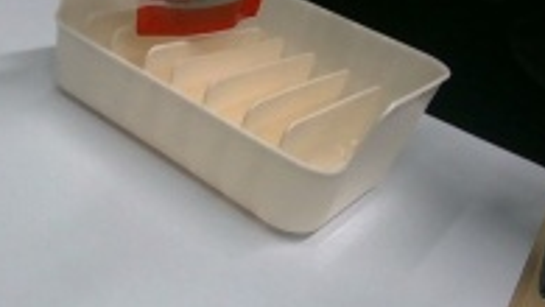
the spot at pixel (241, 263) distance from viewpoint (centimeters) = 31
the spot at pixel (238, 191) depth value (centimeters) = 34
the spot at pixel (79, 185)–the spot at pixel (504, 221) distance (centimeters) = 30
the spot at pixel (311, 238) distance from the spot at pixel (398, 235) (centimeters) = 6
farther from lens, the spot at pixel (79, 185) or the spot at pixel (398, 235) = spot at pixel (398, 235)
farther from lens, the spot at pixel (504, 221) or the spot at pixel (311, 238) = spot at pixel (504, 221)
